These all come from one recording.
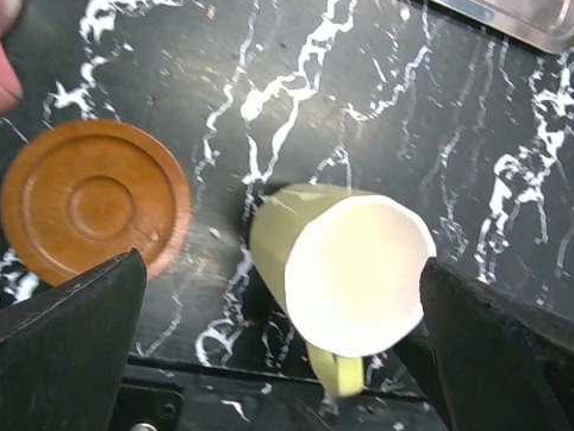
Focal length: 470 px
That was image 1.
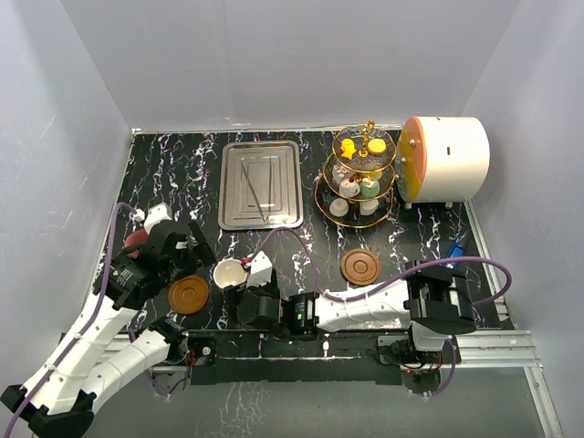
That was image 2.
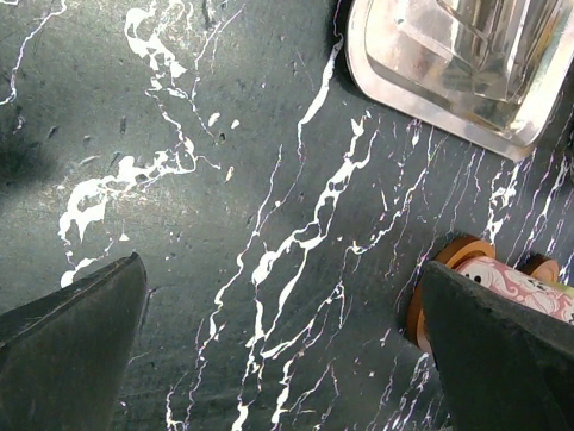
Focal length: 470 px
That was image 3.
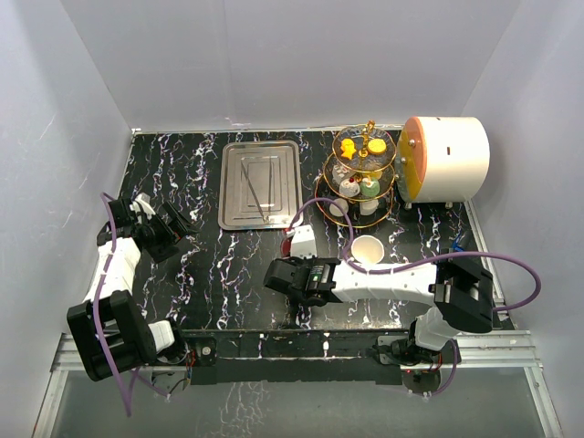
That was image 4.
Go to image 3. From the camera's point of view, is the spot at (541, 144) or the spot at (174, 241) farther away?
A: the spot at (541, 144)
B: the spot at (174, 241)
A
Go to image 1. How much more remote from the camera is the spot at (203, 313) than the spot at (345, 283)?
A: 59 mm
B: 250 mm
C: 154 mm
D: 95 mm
D
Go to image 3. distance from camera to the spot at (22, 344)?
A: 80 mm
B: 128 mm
A
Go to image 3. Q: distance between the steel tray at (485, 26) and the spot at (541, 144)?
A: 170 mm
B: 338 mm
A
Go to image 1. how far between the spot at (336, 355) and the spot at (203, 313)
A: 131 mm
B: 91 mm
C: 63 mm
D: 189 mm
A
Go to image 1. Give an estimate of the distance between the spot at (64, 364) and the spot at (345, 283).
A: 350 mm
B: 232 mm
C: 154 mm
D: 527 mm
C
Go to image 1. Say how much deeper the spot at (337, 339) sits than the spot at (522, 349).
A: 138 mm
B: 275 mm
A
